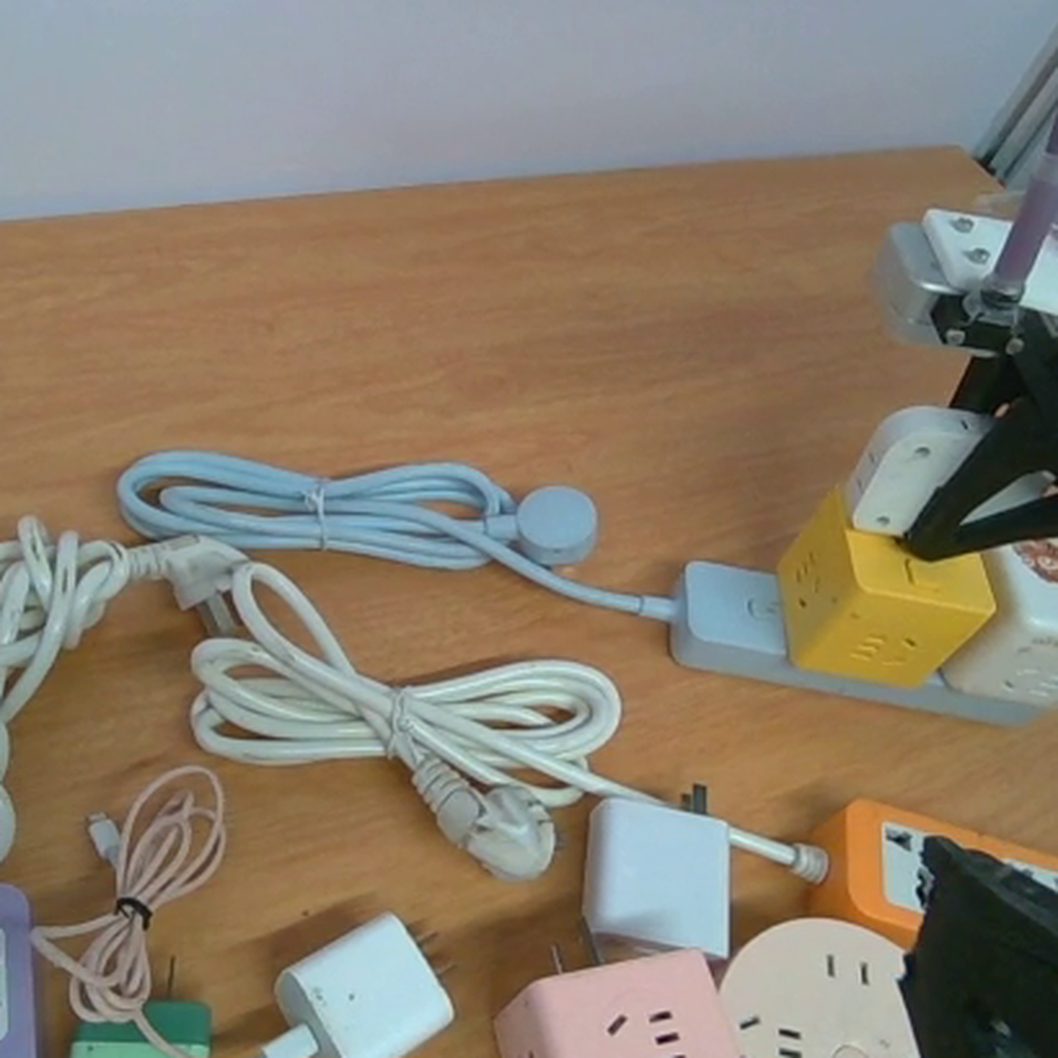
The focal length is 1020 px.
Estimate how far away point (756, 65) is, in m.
0.682
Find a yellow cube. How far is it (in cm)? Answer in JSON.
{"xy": [873, 611], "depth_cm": 39.7}
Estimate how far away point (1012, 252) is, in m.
0.301
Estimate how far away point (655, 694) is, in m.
0.446
